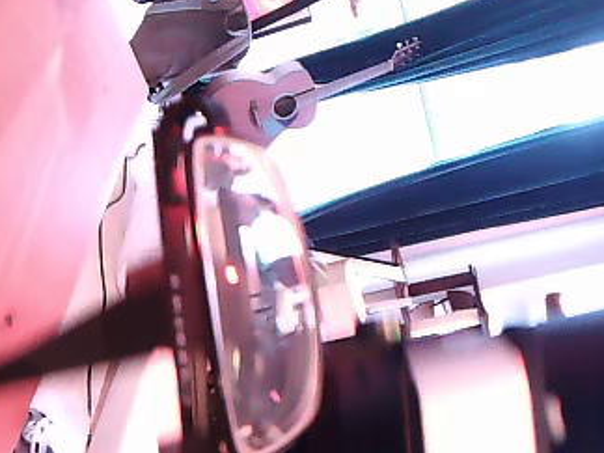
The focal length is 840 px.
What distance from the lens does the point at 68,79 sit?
50.0 cm

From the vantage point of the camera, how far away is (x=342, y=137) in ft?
13.484

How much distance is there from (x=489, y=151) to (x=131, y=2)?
2934 millimetres

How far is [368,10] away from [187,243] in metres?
3.986

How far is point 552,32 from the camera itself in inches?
152.58

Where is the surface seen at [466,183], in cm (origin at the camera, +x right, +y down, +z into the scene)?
(77.7, -19.7, 413.2)

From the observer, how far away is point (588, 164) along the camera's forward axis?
413.2 centimetres

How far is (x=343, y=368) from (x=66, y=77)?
33.1cm

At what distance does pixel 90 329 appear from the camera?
21.3cm

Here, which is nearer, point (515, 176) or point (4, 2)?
point (4, 2)

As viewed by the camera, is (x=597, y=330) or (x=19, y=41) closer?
(x=597, y=330)

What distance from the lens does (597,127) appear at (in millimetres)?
4081

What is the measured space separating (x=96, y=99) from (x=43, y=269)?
0.523 feet

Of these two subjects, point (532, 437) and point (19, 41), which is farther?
point (19, 41)

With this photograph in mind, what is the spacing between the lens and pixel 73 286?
439mm

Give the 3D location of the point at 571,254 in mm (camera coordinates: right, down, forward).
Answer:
(1245, 138, 4062)

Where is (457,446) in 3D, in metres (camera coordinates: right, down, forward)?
(0.031, 0.044, 0.169)

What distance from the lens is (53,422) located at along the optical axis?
0.382m

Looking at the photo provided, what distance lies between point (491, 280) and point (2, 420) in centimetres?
384.9

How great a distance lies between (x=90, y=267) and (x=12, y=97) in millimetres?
99

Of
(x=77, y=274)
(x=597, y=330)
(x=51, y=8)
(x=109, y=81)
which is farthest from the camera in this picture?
(x=109, y=81)

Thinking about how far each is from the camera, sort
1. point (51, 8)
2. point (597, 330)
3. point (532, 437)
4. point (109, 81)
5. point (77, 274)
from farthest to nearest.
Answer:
1. point (109, 81)
2. point (51, 8)
3. point (77, 274)
4. point (597, 330)
5. point (532, 437)

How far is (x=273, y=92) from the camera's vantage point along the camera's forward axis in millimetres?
3558
